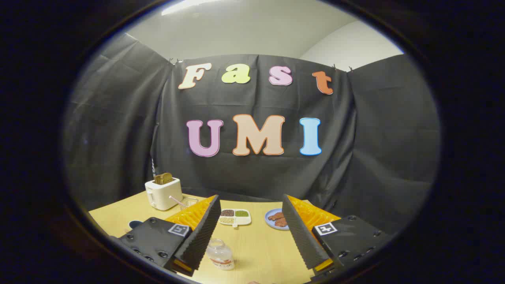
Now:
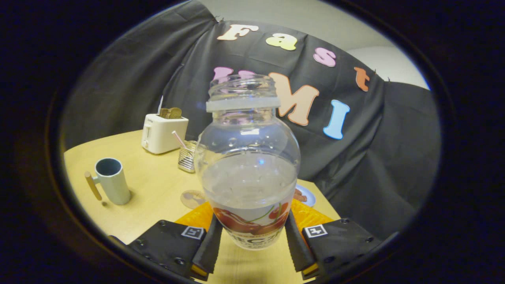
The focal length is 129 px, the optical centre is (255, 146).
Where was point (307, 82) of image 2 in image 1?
[270, 112]
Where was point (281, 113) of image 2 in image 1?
[256, 151]
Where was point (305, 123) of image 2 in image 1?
[281, 151]
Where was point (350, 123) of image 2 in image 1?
[326, 132]
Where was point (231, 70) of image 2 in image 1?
[200, 122]
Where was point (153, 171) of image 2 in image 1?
hidden
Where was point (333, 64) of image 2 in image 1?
[290, 80]
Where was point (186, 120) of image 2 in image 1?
[178, 181]
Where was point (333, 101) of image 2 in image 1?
[301, 120]
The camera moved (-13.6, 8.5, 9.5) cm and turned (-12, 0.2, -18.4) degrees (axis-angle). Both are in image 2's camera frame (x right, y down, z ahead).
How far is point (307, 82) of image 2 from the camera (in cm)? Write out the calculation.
Match in image 1: (270, 112)
Lens distortion: too large to triangulate
Estimated depth ≈ 72.1 cm
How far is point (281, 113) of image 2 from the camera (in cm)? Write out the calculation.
Match in image 1: (256, 151)
Lens distortion: too large to triangulate
Estimated depth ≈ 77.1 cm
